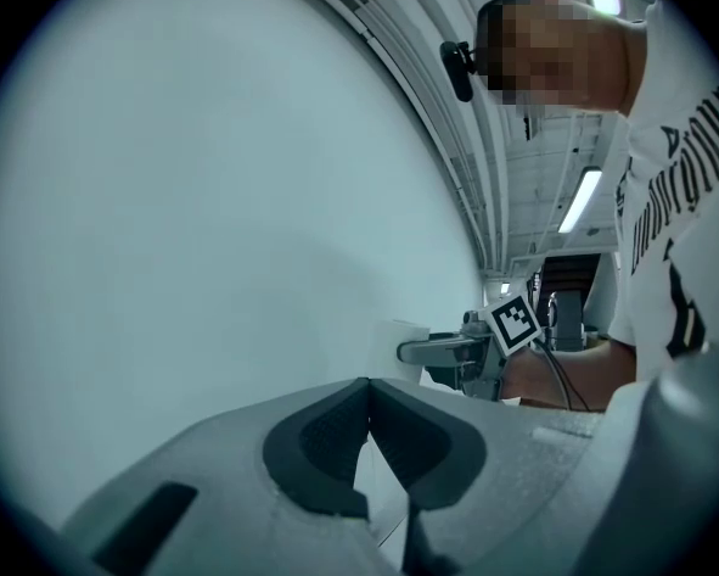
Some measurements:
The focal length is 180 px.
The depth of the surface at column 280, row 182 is 30.1 centimeters.
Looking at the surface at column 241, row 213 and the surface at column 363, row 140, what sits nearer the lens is the surface at column 241, row 213.
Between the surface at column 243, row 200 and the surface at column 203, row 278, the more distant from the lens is the surface at column 243, row 200.
